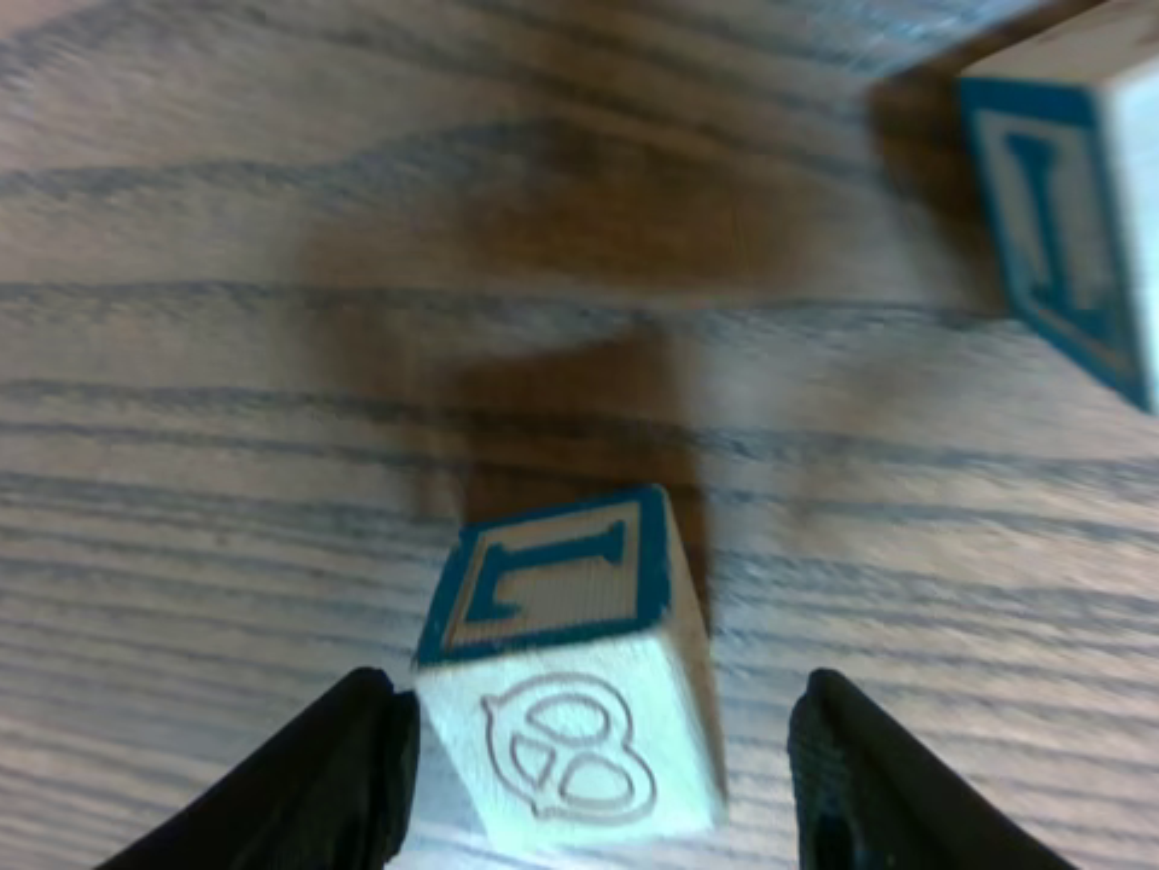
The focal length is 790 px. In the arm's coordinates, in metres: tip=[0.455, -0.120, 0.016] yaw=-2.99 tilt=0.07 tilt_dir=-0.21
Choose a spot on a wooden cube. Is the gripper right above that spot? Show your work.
Wooden cube: at (566, 685)
Going straight down, the gripper lands at: (568, 714)
Offset right in the image ≈ 0.001 m
Offset up in the image ≈ 0.010 m
Image right, in the arm's axes = (cos(yaw), sin(yaw)) = (cos(-2.99), sin(-2.99)) = (-0.989, -0.151)
Image up, in the arm's axes = (-sin(yaw), cos(yaw)) = (0.151, -0.989)
Move = offset right · image right + offset up · image up = 0.001 · (-0.989, -0.151) + 0.010 · (0.151, -0.989) = (0.001, -0.010) m
New position = tip + move = (0.455, -0.120) + (0.001, -0.010) = (0.456, -0.130) m
Length of the move = √(0.001² + (-0.010)²) = 0.010 m
Lined up (within 0.02 m)? 0.010 < 0.02, so yes
